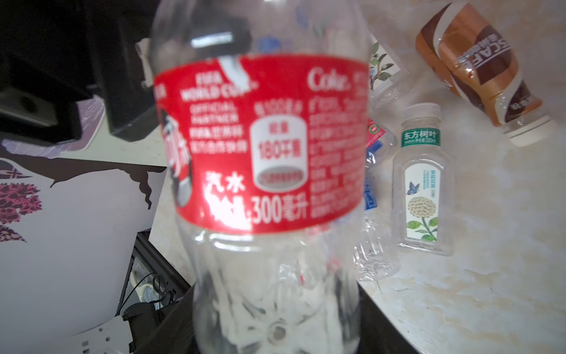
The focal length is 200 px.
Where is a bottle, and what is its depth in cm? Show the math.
Pixel: (423, 182)
Endpoints: (422, 250), (423, 103)
Size in the image = sqrt((423 - 422)^2 + (250 - 103)^2) = 147 px
Physical size: about 16.0 cm
Depth = focal length * physical size / size in the image = 200 * 16.0 / 147 = 21.8 cm
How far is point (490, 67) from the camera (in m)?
0.20
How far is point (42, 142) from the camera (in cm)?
8.3
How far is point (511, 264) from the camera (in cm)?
21.6
